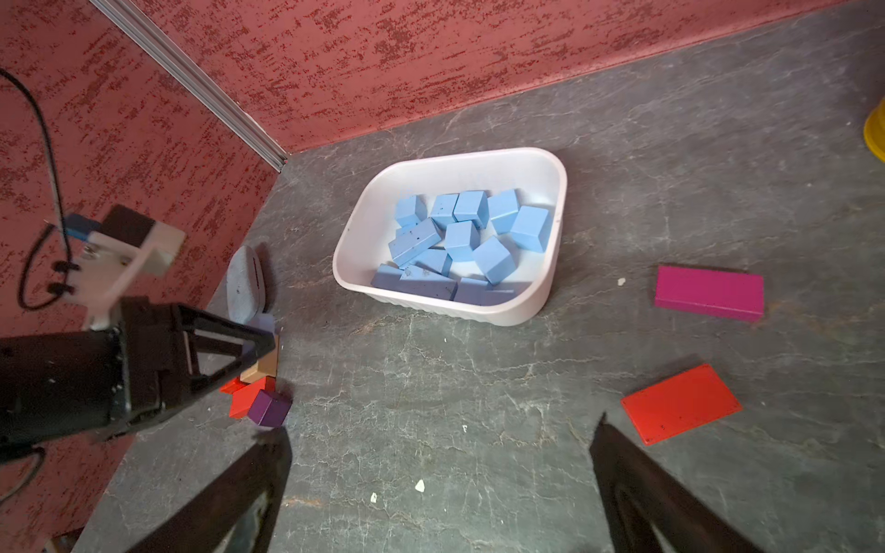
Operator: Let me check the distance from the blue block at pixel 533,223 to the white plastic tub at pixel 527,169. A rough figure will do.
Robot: 6 centimetres
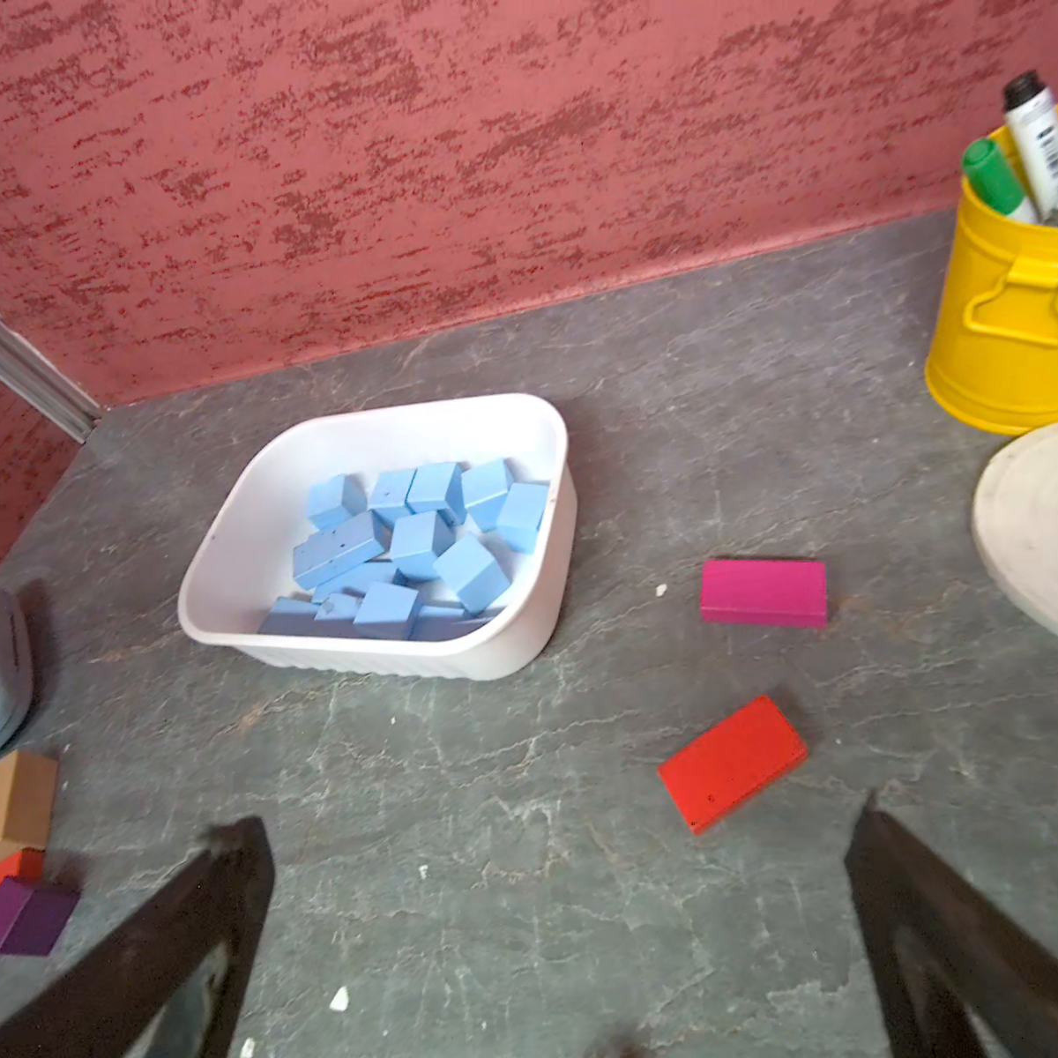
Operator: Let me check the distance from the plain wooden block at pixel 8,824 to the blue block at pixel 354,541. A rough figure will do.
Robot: 26 centimetres
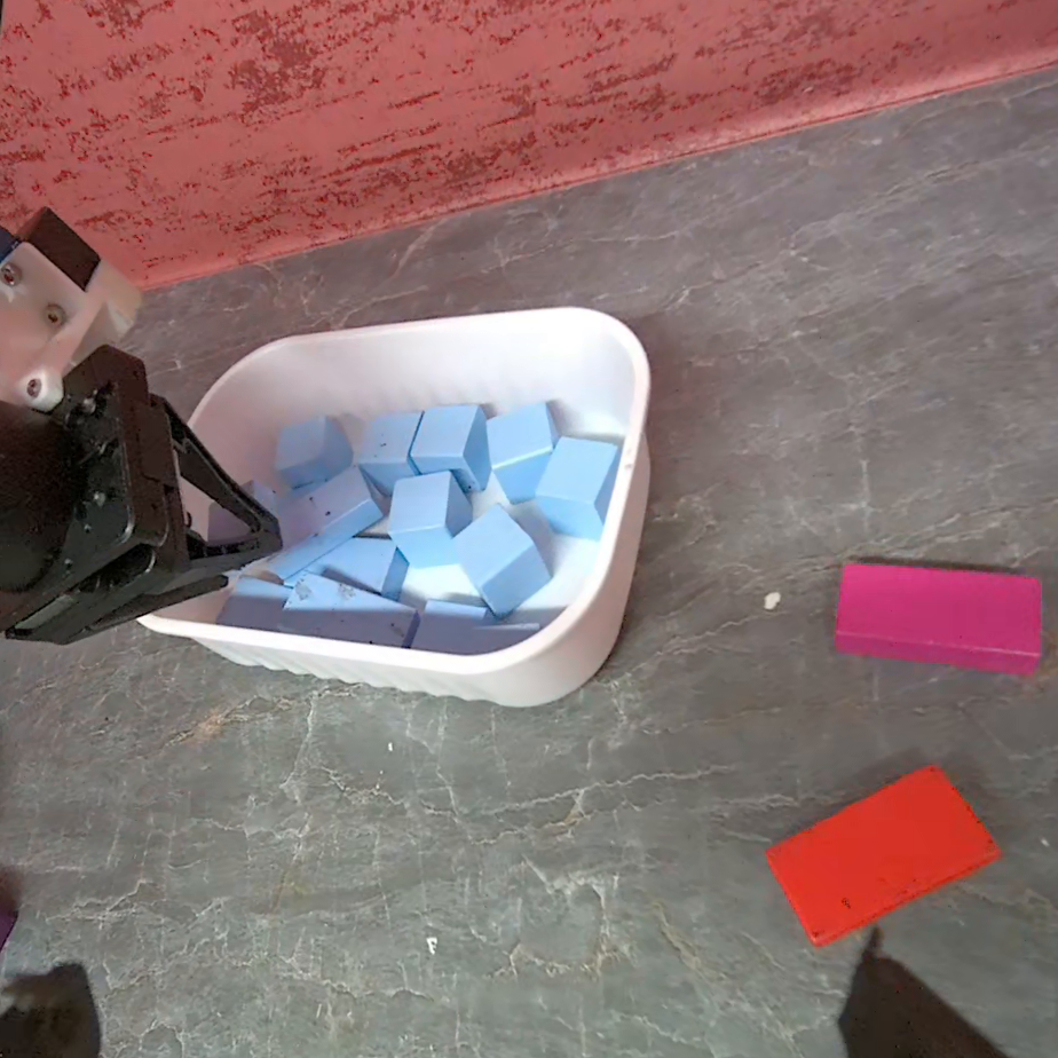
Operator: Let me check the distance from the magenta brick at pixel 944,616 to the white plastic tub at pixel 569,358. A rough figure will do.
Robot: 18 centimetres
